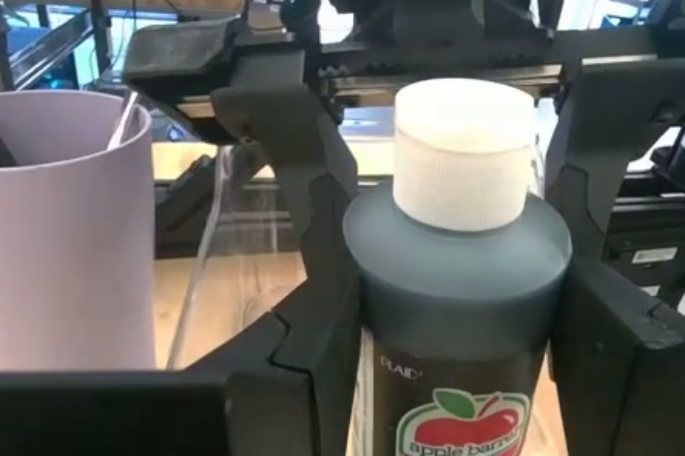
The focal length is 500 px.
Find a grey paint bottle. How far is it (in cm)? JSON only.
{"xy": [458, 242], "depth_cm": 8.5}
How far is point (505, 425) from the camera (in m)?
0.093
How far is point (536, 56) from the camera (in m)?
0.139
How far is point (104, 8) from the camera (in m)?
1.341
